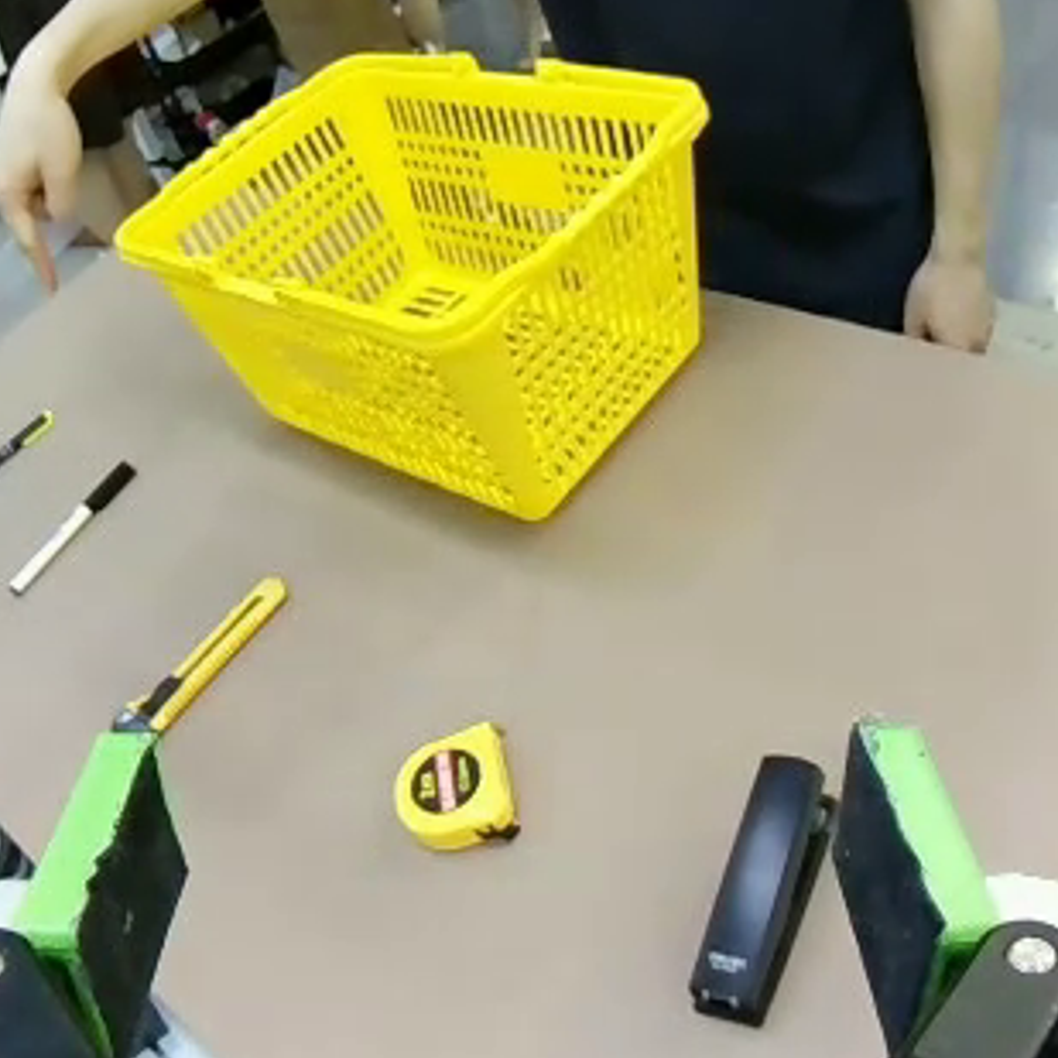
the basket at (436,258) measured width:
0.336 m.
